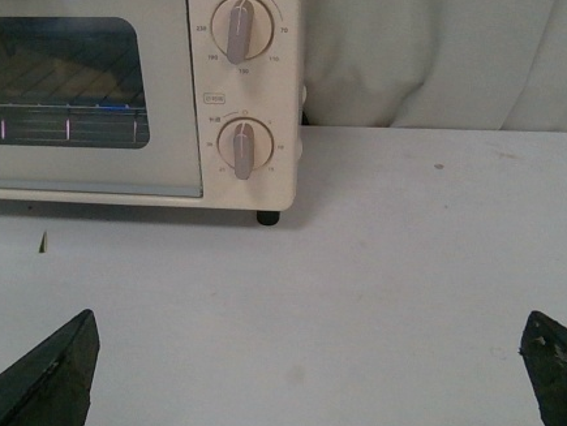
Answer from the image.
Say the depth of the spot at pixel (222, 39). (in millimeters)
about 302 millimeters
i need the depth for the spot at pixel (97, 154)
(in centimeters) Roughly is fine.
about 35 centimeters
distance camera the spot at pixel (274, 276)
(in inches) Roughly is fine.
about 14 inches
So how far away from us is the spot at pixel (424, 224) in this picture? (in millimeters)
about 408 millimeters
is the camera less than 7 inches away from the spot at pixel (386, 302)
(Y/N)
N
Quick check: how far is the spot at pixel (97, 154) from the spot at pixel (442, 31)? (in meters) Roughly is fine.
about 0.34 meters
